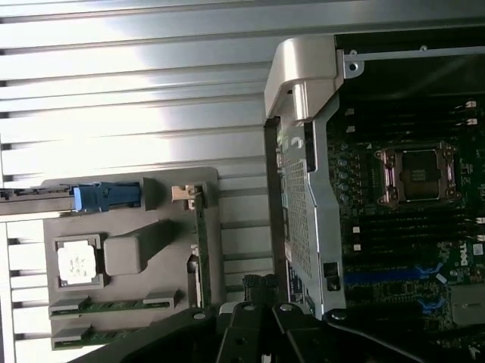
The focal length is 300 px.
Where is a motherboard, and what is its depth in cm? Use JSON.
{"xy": [406, 159], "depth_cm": 35.4}
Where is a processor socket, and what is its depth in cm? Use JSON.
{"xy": [418, 170], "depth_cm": 35.4}
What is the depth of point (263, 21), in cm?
37.2
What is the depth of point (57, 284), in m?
0.350
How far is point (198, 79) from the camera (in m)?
0.374
